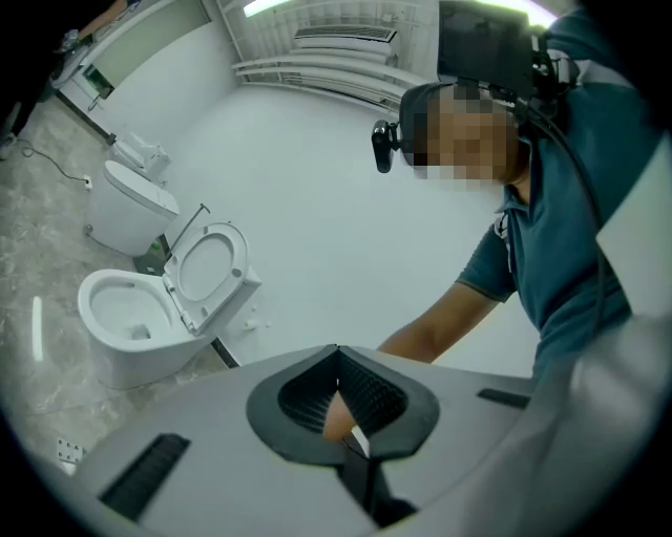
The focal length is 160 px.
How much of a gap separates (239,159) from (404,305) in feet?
6.296

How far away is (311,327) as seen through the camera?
3.021 feet

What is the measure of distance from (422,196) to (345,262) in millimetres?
763

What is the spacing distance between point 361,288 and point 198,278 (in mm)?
833

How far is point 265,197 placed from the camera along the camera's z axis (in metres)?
1.125

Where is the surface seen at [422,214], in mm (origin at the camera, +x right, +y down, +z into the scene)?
(608, -381, 999)

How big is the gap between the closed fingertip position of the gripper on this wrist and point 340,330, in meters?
0.854

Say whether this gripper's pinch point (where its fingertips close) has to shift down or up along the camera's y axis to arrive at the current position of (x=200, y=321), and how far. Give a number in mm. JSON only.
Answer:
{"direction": "down", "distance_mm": 150}

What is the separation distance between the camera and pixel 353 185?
1085 mm

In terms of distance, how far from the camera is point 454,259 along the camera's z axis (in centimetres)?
91.8

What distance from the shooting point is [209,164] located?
1.292m

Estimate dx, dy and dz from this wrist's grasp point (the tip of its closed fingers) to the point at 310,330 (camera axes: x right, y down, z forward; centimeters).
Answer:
(-16.2, 32.5, 80.8)

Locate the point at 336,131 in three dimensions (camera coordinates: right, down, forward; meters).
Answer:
(0.008, -1.308, 1.231)

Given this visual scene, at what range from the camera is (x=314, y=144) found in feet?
3.975

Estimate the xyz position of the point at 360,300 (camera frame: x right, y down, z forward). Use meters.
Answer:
(0.149, 0.190, 0.927)

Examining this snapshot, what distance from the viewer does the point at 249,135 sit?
132.4 cm

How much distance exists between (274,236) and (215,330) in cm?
69.8

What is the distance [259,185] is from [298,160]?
0.386 metres

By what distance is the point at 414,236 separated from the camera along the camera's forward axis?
974 millimetres

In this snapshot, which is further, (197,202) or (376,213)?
(197,202)

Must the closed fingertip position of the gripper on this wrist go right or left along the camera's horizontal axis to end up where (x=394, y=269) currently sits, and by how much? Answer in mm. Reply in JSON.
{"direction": "right", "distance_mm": 353}

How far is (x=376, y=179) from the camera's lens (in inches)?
42.56

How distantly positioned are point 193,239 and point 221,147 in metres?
1.643

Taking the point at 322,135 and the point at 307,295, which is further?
the point at 322,135

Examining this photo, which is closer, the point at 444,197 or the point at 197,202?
the point at 444,197
